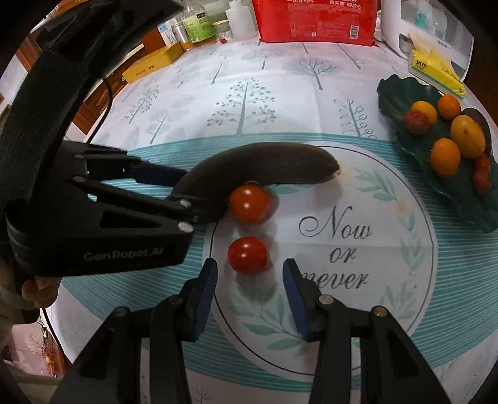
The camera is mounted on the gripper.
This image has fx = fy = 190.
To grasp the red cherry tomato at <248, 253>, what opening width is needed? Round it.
Looks like 3cm.
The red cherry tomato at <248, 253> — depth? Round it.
That's 12cm.
